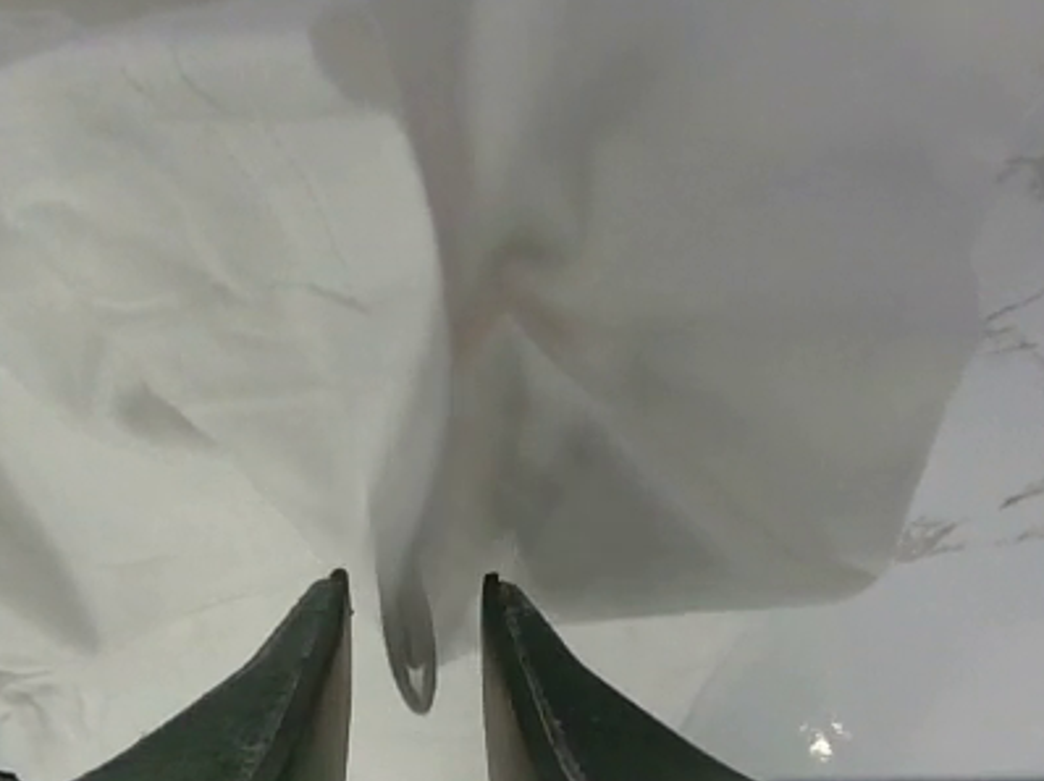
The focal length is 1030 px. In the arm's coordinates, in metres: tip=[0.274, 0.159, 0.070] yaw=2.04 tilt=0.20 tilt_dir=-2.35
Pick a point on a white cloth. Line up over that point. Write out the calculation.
White cloth: pixel (132, 229)
Where the gripper would land: (430, 432)
Error right in the picture ≈ -0.050 m
Error up in the picture ≈ 0.033 m
Picture right, in the arm's axes = (cos(yaw), sin(yaw)) = (cos(2.04), sin(2.04)) = (-0.452, 0.892)
Picture up, in the arm's axes = (-sin(yaw), cos(yaw)) = (-0.892, -0.452)
Move = error right · picture right + error up · picture up = -0.050 · (-0.452, 0.892) + 0.033 · (-0.892, -0.452) = (-0.007, -0.060) m
New position = tip + move = (0.274, 0.159) + (-0.007, -0.060) = (0.267, 0.099) m
Length of the move = √((-0.007)² + (-0.060)²) = 0.060 m
Lined up already (within 0.02 m)? 0.060 ≥ 0.02, so no
